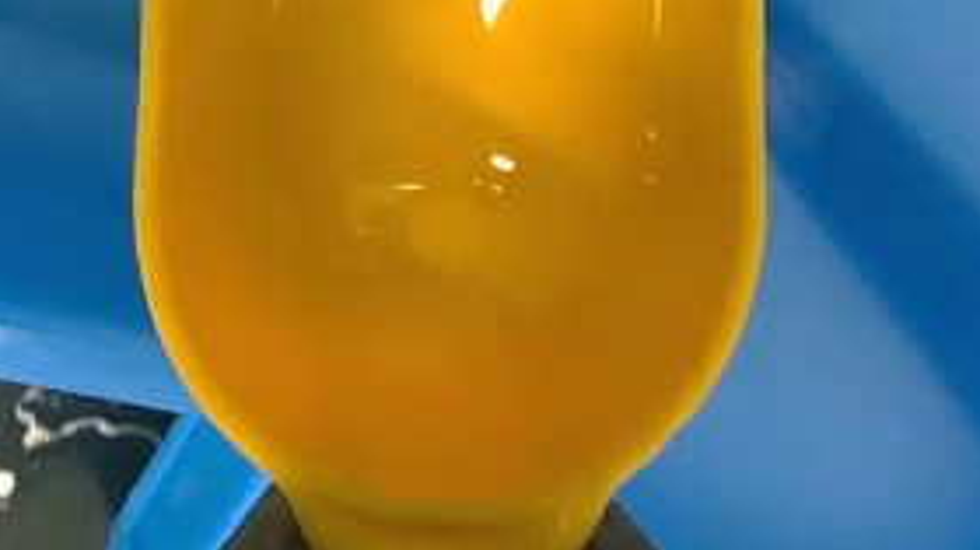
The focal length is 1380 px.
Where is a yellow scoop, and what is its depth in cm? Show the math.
Location: (453, 96)
Edge pixels: (145, 273), (754, 273)
Span in pixels = 754 - 145 = 609 px
Physical span ≈ 5.4 cm
Depth = focal length · physical span / span in pixels = 1380 · 5.4 / 609 = 12.2 cm
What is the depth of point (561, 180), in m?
0.116
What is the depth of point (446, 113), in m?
0.116
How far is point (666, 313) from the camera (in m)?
0.118
